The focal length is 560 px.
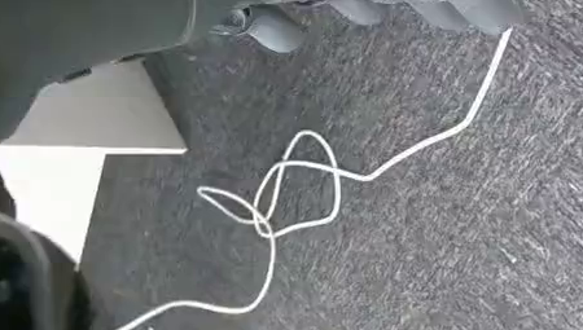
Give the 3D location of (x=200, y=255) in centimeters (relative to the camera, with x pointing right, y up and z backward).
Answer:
(-19.1, -19.6, -122.8)

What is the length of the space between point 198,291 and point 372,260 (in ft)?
1.764

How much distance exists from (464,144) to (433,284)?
0.198 meters

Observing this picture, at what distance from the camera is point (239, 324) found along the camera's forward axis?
1138 mm

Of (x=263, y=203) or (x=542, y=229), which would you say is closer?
(x=542, y=229)

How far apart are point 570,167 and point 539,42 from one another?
14.7 cm

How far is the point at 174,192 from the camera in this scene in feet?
4.249

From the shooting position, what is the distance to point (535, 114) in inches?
24.28

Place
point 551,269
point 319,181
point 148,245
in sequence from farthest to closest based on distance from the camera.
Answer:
point 148,245 > point 319,181 > point 551,269

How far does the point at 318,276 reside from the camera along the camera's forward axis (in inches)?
36.91

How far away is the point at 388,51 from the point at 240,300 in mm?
587

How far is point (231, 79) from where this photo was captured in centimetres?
110.1

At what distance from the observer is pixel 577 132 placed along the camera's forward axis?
579mm

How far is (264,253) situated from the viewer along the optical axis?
1044 millimetres

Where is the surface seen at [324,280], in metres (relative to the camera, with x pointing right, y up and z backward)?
(0.056, -0.193, -0.925)

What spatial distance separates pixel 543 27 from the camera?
1.996ft

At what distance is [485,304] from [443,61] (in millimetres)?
320

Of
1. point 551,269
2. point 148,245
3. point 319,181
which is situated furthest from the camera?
point 148,245

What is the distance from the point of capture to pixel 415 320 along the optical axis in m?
0.768

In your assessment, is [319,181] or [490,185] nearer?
[490,185]

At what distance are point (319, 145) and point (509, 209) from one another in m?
0.356

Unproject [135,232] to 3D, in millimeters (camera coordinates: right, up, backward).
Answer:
(-382, -172, -1462)

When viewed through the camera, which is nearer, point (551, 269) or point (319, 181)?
point (551, 269)
